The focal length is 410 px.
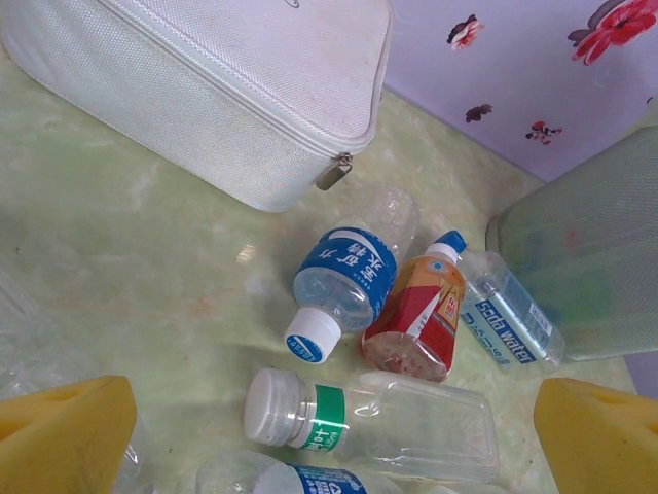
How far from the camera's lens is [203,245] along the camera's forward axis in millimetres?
270

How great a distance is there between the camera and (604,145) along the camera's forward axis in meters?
0.714

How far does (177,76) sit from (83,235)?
0.341ft

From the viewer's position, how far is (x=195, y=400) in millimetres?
227

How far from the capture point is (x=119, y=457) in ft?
0.296

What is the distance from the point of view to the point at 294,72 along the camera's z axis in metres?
0.254

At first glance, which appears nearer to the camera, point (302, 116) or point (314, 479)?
point (314, 479)

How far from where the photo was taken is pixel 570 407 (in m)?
0.083

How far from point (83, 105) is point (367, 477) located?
28.2 cm

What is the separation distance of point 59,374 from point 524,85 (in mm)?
641

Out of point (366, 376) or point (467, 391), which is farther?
point (467, 391)

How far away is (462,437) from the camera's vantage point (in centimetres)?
25.5

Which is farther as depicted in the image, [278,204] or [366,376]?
[278,204]

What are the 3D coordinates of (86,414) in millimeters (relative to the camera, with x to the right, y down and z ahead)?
(-46, 32, 76)

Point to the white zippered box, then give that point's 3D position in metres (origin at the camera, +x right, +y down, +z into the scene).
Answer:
(227, 72), at (-0.056, -0.096, 0.223)

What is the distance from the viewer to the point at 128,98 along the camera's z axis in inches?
9.52

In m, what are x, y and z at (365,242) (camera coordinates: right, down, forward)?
(0.025, -0.003, 0.274)

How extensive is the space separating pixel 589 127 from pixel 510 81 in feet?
0.664
